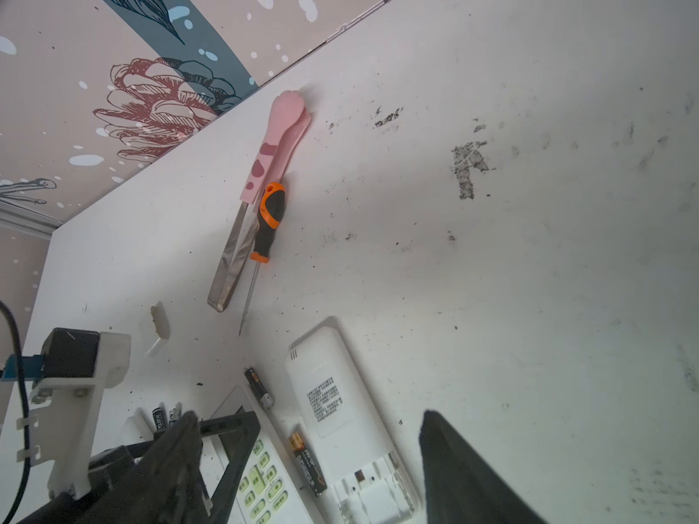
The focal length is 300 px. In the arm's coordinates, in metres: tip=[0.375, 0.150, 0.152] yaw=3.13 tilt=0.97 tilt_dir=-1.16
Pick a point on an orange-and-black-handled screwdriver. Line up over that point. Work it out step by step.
Orange-and-black-handled screwdriver: at (274, 201)
Where the gripper would land: (412, 402)
Offset right in the picture ≈ -0.109 m
Offset up in the picture ≈ 0.176 m
Picture right, in the arm's axes = (cos(yaw), sin(yaw)) = (cos(3.13), sin(3.13)) = (-1.000, 0.012)
Picture up, in the arm's axes = (-sin(yaw), cos(yaw)) = (-0.012, -1.000)
Move = offset right · picture right + offset up · picture up = -0.109 · (-1.000, 0.012) + 0.176 · (-0.012, -1.000) = (0.107, -0.177) m
Goal = tip + move = (0.375, 0.150) + (0.107, -0.177) = (0.482, -0.027) m
Length of the move = √(0.107² + (-0.177)²) = 0.207 m
Lined up before the move (within 0.02 m)? 0.207 ≥ 0.02, so no
